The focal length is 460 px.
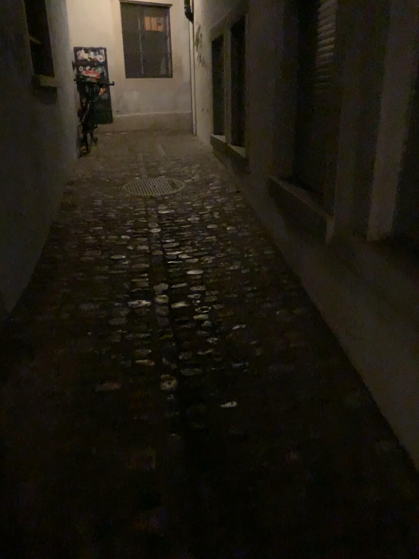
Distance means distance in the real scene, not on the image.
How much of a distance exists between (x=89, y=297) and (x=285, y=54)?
6.28 ft

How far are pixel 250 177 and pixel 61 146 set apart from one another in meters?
2.24

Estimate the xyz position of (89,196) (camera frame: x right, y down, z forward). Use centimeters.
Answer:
(-118, -76, 457)

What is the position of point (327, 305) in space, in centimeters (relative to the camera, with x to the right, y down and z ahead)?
(59, 16, 228)

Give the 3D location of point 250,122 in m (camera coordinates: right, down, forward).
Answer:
(0.35, -1.24, 3.78)

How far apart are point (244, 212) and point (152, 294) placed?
5.20 ft

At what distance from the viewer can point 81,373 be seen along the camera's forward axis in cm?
203

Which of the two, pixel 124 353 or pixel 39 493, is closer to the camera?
pixel 39 493

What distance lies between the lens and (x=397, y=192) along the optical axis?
5.59 ft

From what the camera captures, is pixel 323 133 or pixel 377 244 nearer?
pixel 377 244

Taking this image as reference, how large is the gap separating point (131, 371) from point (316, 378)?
2.66 feet

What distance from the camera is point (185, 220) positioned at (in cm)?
388

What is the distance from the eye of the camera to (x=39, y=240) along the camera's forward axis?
3111mm

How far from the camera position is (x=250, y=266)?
298cm

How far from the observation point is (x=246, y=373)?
6.61ft

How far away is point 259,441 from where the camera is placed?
1667 millimetres

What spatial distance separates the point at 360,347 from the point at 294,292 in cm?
79

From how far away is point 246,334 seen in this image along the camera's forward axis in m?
2.29

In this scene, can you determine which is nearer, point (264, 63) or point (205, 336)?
point (205, 336)

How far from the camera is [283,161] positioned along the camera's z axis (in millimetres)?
3115

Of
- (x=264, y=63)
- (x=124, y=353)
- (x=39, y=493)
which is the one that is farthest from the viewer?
(x=264, y=63)

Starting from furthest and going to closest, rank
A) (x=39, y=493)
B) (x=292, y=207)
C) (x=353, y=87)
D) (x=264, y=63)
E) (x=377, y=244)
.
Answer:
(x=264, y=63) → (x=292, y=207) → (x=353, y=87) → (x=377, y=244) → (x=39, y=493)

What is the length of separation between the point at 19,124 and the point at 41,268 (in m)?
0.93
